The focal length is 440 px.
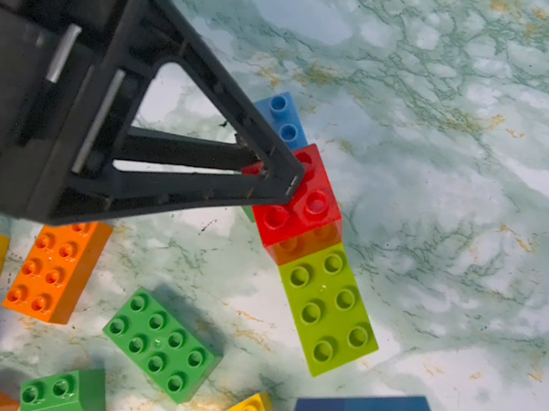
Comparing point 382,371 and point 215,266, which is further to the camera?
point 215,266

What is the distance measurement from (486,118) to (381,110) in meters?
0.079

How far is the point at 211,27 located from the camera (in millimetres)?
365

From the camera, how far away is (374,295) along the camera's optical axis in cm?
28.5

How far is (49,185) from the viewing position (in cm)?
12.1

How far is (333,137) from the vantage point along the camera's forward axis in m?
0.324

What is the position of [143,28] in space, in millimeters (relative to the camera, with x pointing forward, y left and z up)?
(120, 32, 42)

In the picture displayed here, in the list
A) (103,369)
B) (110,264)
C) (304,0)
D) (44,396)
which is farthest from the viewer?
(304,0)

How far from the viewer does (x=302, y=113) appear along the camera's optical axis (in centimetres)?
33.3

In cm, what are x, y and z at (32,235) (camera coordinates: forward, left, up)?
(32.8, 15.9, -1.9)

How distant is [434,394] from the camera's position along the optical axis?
0.860 ft

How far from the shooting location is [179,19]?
121 mm

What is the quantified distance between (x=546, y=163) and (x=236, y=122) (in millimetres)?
261

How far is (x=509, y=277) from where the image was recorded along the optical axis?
0.909 ft

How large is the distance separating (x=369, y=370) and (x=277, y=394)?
0.194ft

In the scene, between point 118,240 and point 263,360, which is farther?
point 118,240
